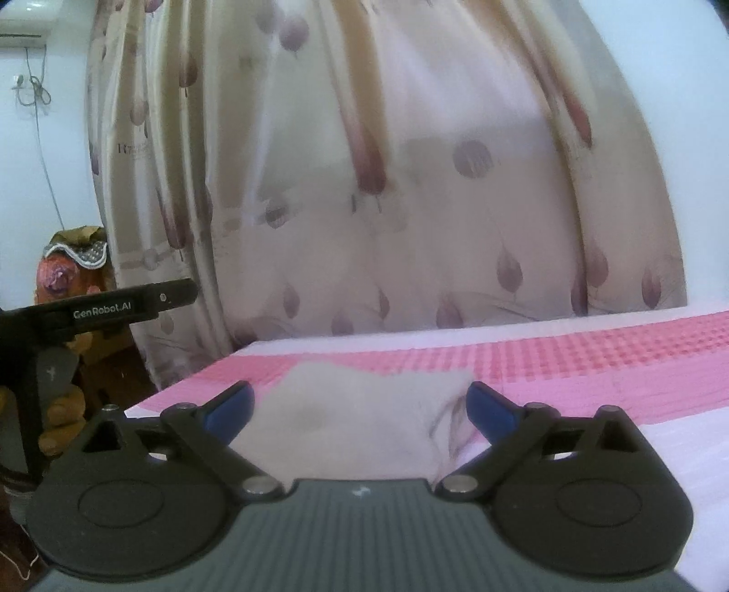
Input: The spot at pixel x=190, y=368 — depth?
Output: 1048 millimeters.
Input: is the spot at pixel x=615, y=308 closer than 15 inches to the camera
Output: Nope.
